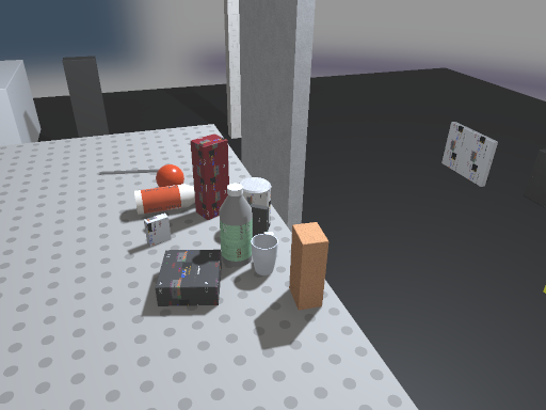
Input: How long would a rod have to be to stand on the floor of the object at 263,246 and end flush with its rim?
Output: About 6 cm
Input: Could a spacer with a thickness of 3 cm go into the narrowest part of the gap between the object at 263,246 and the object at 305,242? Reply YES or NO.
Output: YES
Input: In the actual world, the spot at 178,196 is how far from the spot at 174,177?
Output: About 9 cm
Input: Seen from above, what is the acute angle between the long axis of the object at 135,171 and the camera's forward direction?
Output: About 81°
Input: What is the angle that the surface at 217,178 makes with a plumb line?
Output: About 0°
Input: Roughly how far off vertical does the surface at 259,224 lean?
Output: About 0°
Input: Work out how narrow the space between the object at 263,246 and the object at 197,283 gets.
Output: About 6 cm
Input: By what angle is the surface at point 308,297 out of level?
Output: About 90°
